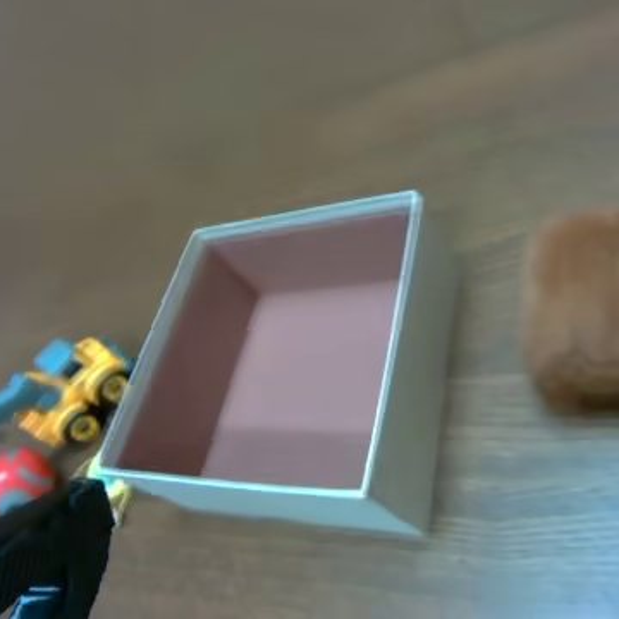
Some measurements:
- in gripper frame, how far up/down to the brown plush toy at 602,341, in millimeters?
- Down: 62 millimeters.
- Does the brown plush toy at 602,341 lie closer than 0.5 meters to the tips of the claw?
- Yes.
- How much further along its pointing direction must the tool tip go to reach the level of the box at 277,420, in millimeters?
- 274 millimeters.
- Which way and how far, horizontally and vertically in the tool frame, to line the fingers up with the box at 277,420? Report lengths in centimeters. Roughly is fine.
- Left: 7 centimeters; down: 18 centimeters.
